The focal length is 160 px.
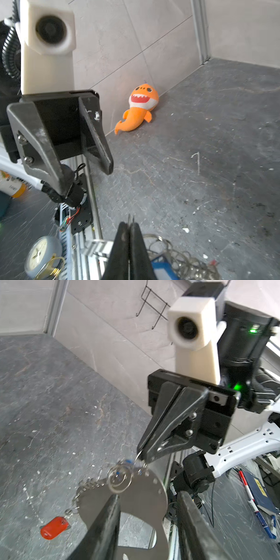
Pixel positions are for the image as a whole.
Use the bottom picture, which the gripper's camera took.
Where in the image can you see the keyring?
(120, 479)

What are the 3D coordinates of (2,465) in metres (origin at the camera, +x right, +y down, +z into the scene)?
(-0.266, 0.081, 0.340)

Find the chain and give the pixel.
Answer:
(84, 485)

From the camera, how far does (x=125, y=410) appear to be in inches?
26.14

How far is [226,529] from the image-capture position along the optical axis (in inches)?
21.12

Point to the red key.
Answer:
(55, 528)

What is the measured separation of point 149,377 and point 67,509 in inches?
12.10

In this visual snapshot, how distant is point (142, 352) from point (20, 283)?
460mm

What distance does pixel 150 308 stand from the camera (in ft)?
1.986

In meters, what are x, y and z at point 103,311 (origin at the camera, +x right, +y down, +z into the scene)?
(-0.150, -0.423, 0.666)

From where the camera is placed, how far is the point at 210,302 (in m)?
0.112

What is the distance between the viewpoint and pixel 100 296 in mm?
643

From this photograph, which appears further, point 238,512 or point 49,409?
point 238,512

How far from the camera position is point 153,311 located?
606 millimetres

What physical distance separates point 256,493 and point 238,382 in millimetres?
750

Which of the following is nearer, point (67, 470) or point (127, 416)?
point (67, 470)

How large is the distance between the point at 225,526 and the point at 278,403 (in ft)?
1.424

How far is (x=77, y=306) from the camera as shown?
0.691 metres

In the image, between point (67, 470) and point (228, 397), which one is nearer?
point (228, 397)

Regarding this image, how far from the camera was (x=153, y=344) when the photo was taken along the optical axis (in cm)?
66.0
